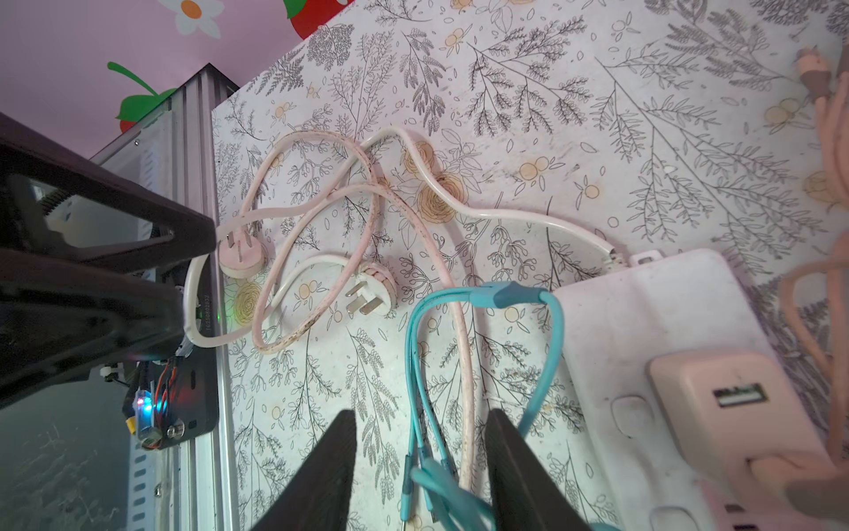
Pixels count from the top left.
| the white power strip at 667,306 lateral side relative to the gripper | Right |
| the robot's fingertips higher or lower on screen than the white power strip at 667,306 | Lower |
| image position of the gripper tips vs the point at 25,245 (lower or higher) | Lower |
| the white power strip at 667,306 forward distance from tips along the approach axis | 52 mm |
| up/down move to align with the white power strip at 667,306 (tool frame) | 6 mm up |
